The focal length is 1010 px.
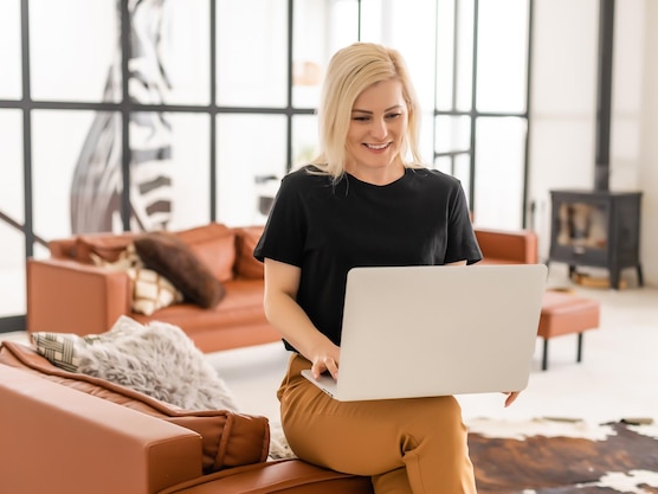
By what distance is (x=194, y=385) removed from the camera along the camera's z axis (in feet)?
9.34

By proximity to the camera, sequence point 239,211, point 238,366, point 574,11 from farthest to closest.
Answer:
point 574,11 > point 239,211 > point 238,366

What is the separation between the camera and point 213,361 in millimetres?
5656

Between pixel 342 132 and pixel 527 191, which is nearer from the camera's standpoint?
pixel 342 132

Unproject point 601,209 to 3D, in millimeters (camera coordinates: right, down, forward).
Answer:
(2249, -312, 8336)

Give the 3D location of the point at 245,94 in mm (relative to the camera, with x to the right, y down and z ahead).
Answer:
(-614, -1123, 7468)

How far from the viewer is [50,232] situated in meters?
6.51

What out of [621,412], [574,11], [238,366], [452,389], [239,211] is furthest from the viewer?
[574,11]

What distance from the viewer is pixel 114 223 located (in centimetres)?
684

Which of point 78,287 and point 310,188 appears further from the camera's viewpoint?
point 78,287

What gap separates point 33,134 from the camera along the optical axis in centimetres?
639

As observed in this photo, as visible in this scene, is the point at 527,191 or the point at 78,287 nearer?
the point at 78,287

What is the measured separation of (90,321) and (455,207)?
286cm

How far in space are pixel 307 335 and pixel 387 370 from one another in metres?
0.32

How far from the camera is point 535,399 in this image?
485 centimetres

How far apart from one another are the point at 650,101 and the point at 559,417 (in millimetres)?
4655

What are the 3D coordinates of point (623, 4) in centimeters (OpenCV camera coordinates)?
(248, -205, 853)

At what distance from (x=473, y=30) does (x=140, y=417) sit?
24.2ft

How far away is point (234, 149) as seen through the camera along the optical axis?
7.43m

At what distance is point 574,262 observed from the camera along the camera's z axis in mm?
8502

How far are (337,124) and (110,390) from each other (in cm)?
82

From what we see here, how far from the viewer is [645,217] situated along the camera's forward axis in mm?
8480

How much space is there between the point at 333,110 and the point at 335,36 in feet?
19.1
